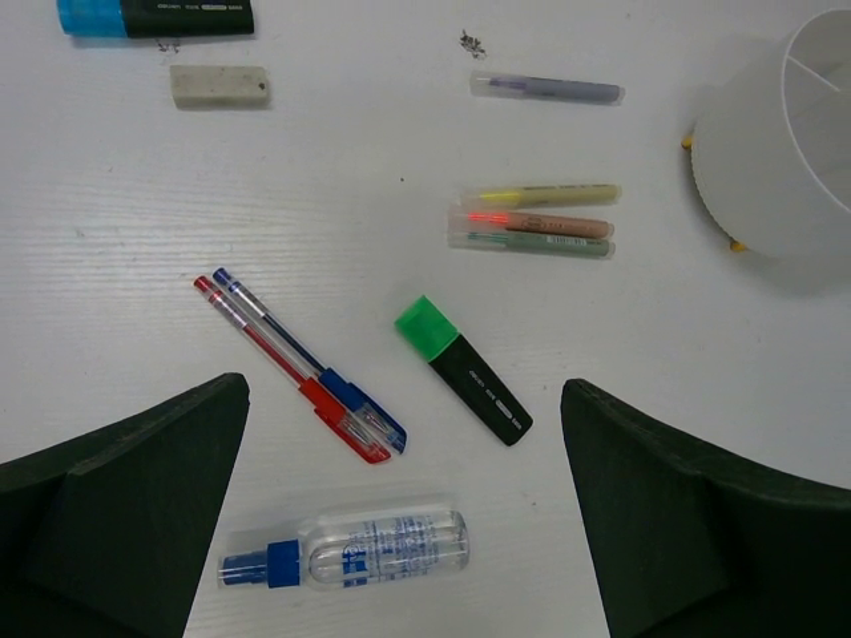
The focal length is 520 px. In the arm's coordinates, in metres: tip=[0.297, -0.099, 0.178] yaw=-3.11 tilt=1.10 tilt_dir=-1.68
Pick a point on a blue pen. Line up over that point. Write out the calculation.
Blue pen: at (350, 395)
Going straight down, the gripper lands at: (337, 409)
Gap right in the picture ≈ 0.006 m
Gap up in the picture ≈ 0.008 m
Picture right, in the arm's axes = (cos(yaw), sin(yaw)) = (cos(-3.11), sin(-3.11)) = (-1.000, -0.032)
Picture up, in the arm's axes = (-sin(yaw), cos(yaw)) = (0.032, -1.000)
Move = gap right × picture right + gap up × picture up = 0.006 × (-1.000, -0.032) + 0.008 × (0.032, -1.000) = (-0.006, -0.008) m
Goal = tip + move = (0.297, -0.099) + (-0.006, -0.008) = (0.291, -0.107) m
Distance to move = √((-0.006)² + (-0.008)²) = 0.010 m
Lined up to begin with (within 0.02 m)? 0.010 < 0.02, so yes
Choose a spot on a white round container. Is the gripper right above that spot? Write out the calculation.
White round container: at (773, 133)
Going straight down, the gripper lands at: (337, 409)
Gap right in the picture ≈ 0.241 m
Gap up in the picture ≈ 0.161 m
Picture right, in the arm's axes = (cos(yaw), sin(yaw)) = (cos(-3.11), sin(-3.11)) = (-1.000, -0.032)
Picture up, in the arm's axes = (-sin(yaw), cos(yaw)) = (0.032, -1.000)
Move = gap right × picture right + gap up × picture up = 0.241 × (-1.000, -0.032) + 0.161 × (0.032, -1.000) = (-0.236, -0.169) m
Goal = tip + move = (0.297, -0.099) + (-0.236, -0.169) = (0.061, -0.268) m
Distance to move = √((-0.236)² + (-0.169)²) = 0.290 m
Lined up (within 0.02 m)? 0.290 ≥ 0.02, so no
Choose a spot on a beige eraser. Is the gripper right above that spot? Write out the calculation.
Beige eraser: at (200, 87)
Going straight down, the gripper lands at: (337, 409)
Gap right in the picture ≈ -0.089 m
Gap up in the picture ≈ 0.185 m
Picture right, in the arm's axes = (cos(yaw), sin(yaw)) = (cos(-3.11), sin(-3.11)) = (-1.000, -0.032)
Picture up, in the arm's axes = (-sin(yaw), cos(yaw)) = (0.032, -1.000)
Move = gap right × picture right + gap up × picture up = -0.089 × (-1.000, -0.032) + 0.185 × (0.032, -1.000) = (0.095, -0.182) m
Goal = tip + move = (0.297, -0.099) + (0.095, -0.182) = (0.392, -0.281) m
Distance to move = √(0.095² + (-0.182)²) = 0.205 m
Lined up (within 0.02 m)? 0.205 ≥ 0.02, so no
